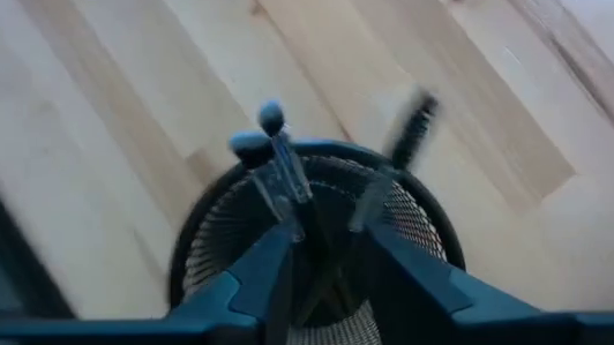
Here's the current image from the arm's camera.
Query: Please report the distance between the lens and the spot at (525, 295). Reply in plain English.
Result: 21.1cm.
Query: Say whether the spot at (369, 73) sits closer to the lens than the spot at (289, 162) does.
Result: no
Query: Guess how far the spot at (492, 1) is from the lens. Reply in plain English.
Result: I'd say 22.9cm.
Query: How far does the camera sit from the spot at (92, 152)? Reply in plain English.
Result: I'd estimate 21.6cm.
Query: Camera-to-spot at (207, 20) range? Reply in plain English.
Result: The spot at (207, 20) sits about 22.4cm away.
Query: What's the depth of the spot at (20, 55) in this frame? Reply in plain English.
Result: 22.0cm.
